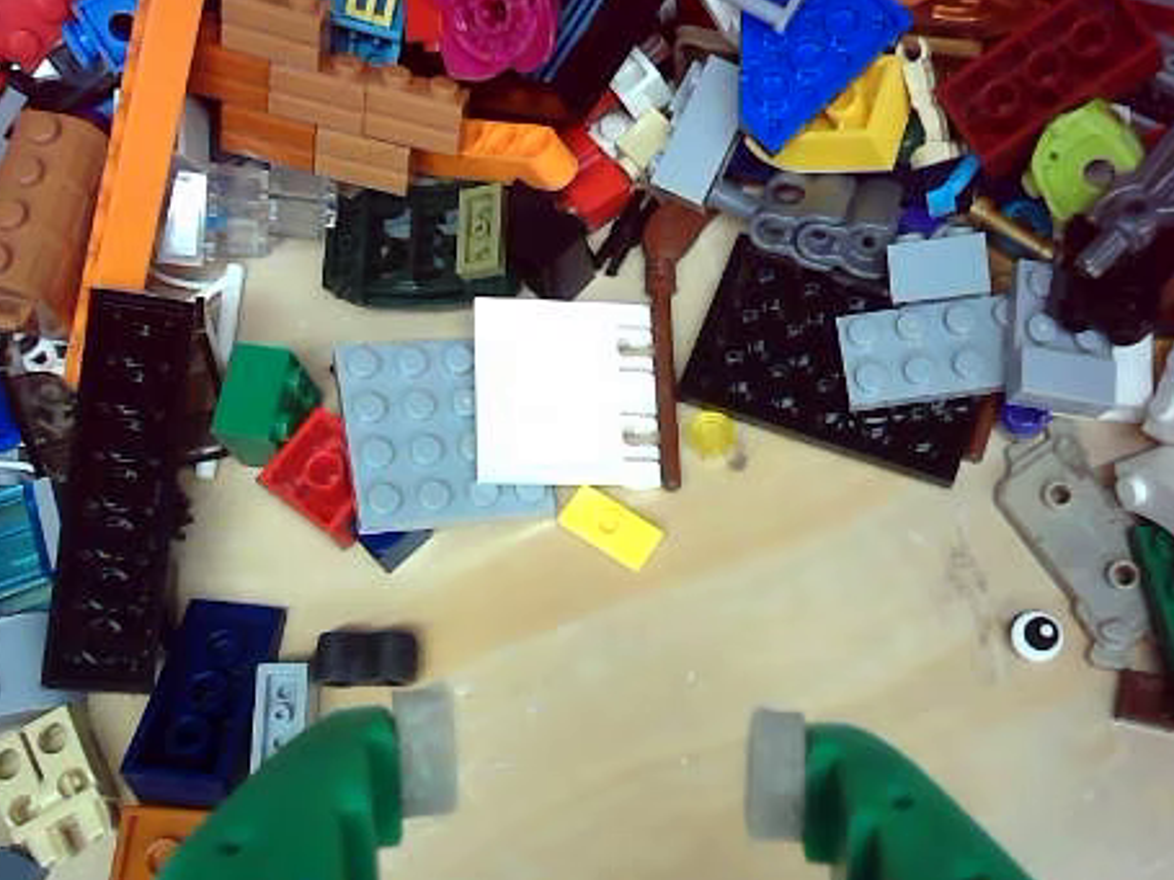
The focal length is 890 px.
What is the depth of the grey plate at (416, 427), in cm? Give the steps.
Real size ≈ 4.1 cm
Opposite edges: (436, 340), (454, 525)
Size in pixels = √((454 - 436)² + (525 - 340)²) = 186 px
Depth = focal length · real size / size in pixels = 890 · 4.1 / 186 = 19.6 cm
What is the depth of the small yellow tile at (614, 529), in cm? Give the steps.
Real size ≈ 2.2 cm
Opposite edges: (568, 501), (652, 553)
Size in pixels = √((652 - 568)² + (553 - 501)²) = 99 px
Depth = focal length · real size / size in pixels = 890 · 2.2 / 99 = 19.8 cm
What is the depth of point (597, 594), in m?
0.197
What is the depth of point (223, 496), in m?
0.203
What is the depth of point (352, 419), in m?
0.193
